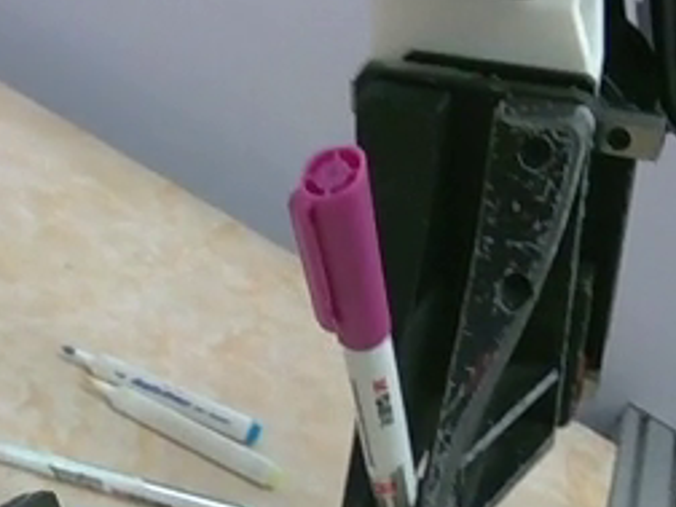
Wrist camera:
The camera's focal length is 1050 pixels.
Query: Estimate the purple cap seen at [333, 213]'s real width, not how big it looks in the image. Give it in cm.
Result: About 1.3 cm across.
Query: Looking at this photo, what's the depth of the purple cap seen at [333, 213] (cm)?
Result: Roughly 17.6 cm.
